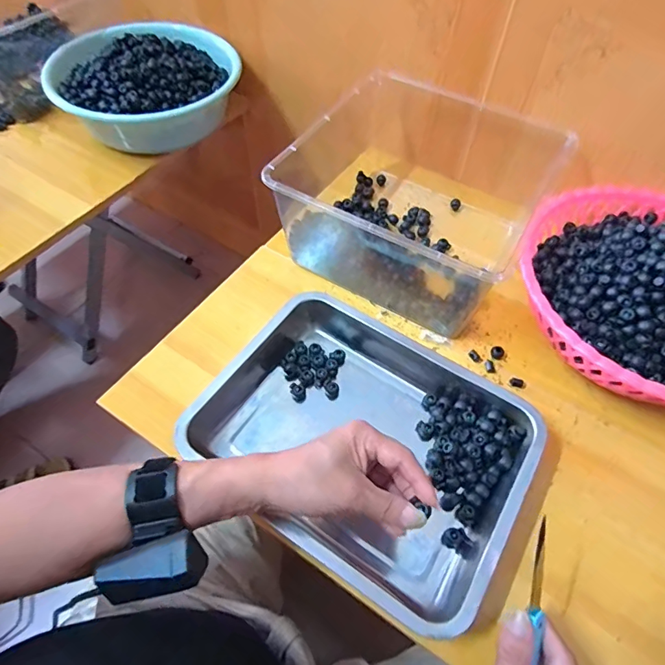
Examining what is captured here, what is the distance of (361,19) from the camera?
2.183ft

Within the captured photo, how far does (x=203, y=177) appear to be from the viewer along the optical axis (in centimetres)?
114.8

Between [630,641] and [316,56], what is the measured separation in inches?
32.20

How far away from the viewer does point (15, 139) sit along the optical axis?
78.0 cm

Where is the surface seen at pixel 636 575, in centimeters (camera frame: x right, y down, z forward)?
(27.7, 22.1, 42.0)

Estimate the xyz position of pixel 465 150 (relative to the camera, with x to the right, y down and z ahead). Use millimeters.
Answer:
(205, -282, 715)

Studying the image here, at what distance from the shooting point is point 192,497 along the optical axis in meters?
0.339

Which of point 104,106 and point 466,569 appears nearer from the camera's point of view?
point 466,569

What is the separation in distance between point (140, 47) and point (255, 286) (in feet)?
1.502

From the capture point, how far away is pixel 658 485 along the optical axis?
18.67 inches

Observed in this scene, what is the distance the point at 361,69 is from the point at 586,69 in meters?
0.312

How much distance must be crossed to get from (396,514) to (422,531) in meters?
0.117

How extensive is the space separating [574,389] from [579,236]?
0.630 ft

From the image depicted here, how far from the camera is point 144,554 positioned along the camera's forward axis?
0.313m

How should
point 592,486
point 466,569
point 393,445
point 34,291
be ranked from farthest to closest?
point 34,291 > point 592,486 > point 466,569 > point 393,445

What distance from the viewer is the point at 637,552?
1.418 ft

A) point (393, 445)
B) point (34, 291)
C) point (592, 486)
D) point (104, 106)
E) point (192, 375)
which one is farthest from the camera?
point (34, 291)

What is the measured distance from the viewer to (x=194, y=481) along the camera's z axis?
1.127ft

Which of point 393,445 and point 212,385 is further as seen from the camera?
point 212,385

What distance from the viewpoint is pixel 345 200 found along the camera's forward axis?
69.7 cm

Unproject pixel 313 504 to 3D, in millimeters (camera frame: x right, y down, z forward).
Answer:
(-14, 125, 335)

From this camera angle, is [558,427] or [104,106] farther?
[104,106]

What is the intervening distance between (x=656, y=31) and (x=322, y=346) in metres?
0.505
